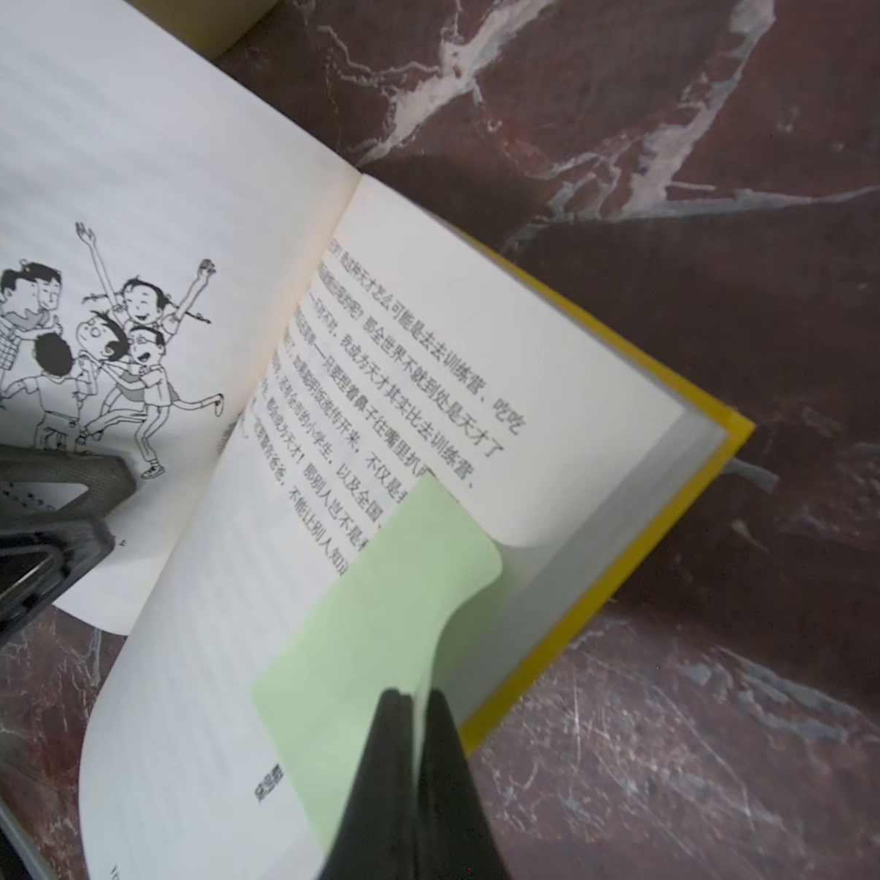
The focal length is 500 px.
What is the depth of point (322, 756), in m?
0.12
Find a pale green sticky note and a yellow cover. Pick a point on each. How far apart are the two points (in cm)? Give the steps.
Pale green sticky note: pixel (359, 649), depth ≈ 11.8 cm
Yellow cover: pixel (482, 722), depth ≈ 10.3 cm
Gap in the image plane ≈ 2.8 cm
Depth gap = 11.8 - 10.3 = 1.5 cm
Straight-line distance = sqrt(gap in the image plane^2 + depth gap^2) = sqrt(2.8^2 + 1.5^2) = 3.2 cm
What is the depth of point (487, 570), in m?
0.11
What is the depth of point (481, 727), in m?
0.10
